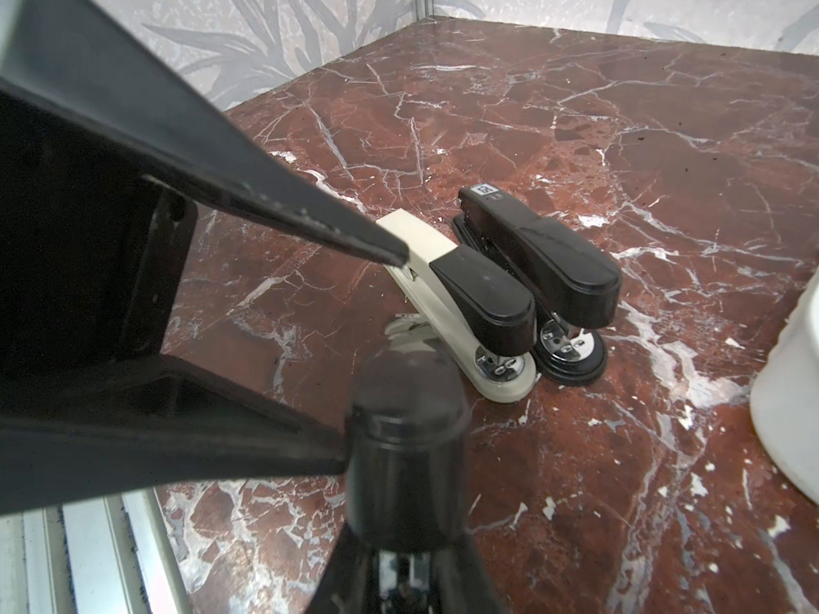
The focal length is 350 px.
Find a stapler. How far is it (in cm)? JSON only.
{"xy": [571, 276], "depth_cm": 16.6}
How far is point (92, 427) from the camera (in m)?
0.06
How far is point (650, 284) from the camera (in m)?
0.23
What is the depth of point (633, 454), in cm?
17.1
